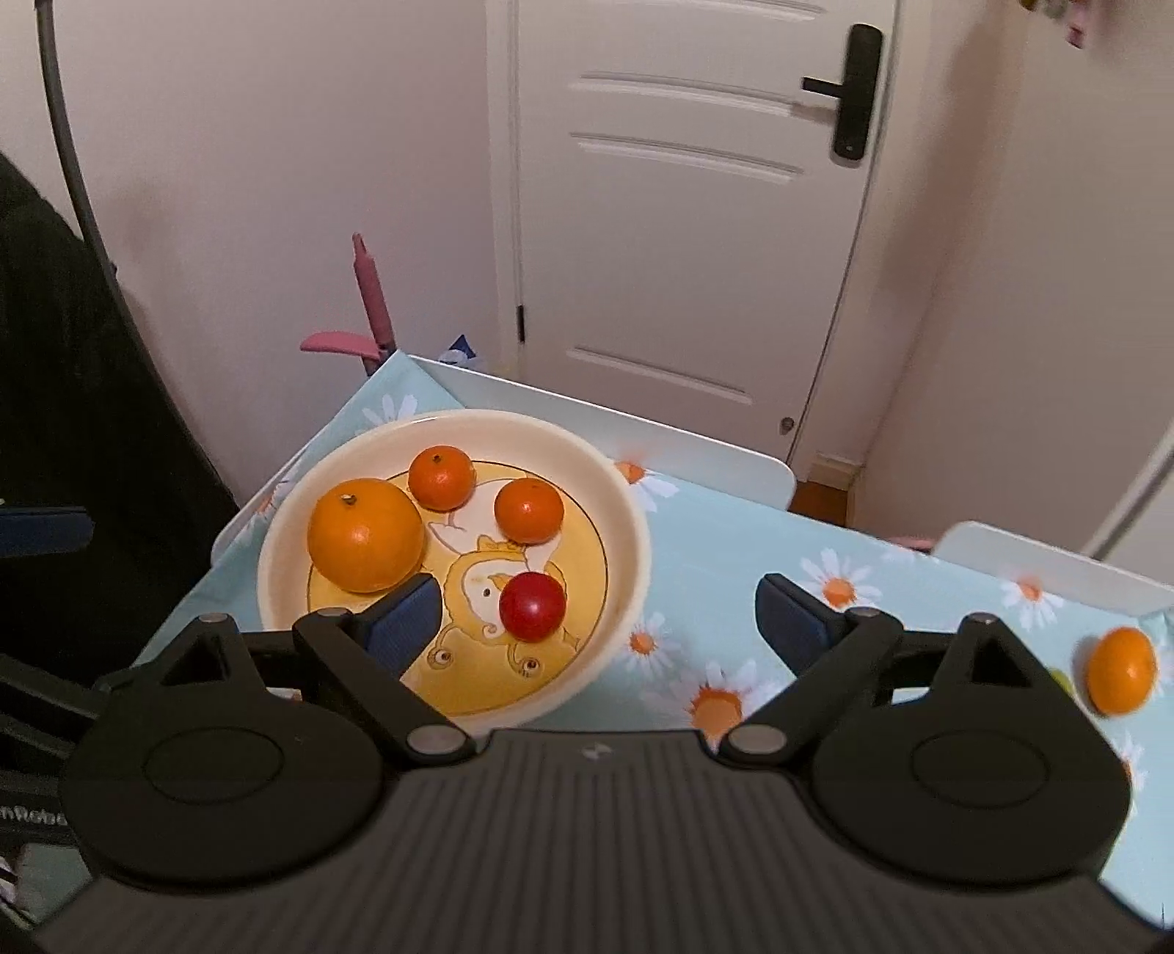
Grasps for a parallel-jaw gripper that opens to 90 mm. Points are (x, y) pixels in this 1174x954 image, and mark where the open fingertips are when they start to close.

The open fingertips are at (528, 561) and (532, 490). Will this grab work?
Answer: Yes

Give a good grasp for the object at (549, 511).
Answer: [[514, 578], [542, 476]]

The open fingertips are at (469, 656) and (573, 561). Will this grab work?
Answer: Yes

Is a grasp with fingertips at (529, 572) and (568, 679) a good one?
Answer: No

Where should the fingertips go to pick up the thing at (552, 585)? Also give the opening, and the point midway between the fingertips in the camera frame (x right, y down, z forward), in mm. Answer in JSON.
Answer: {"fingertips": [[480, 622], [589, 609]], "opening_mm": 53, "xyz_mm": [-29, 79, 255]}

